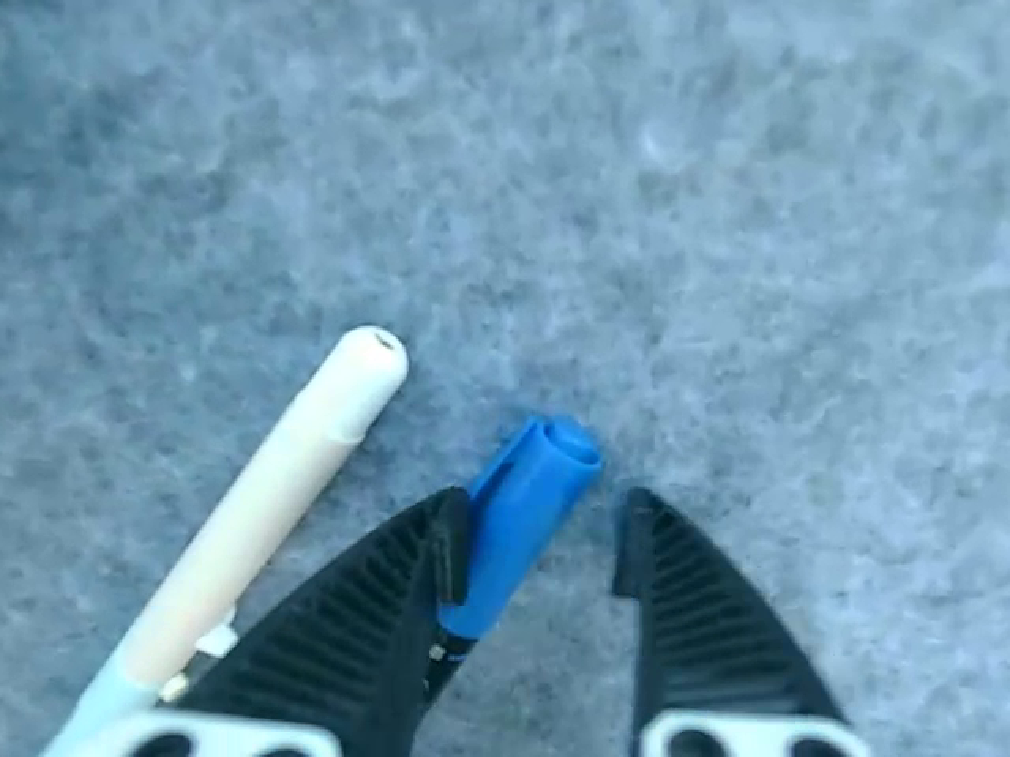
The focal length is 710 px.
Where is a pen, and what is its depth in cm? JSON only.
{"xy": [327, 418], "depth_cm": 10.8}
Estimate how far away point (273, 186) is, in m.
0.10
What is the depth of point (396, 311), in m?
0.11
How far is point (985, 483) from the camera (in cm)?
11.7
